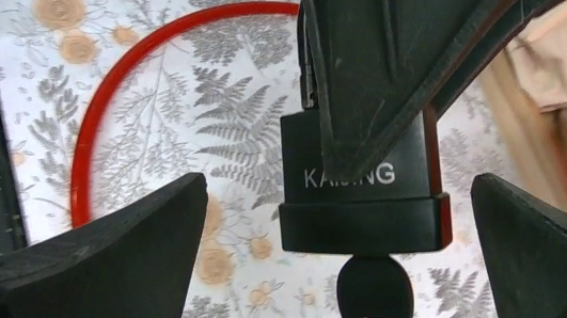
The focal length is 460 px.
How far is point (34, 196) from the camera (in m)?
0.333
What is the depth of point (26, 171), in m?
0.337
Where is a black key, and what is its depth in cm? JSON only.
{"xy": [373, 279], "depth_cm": 14.9}
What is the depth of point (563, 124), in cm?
53.2
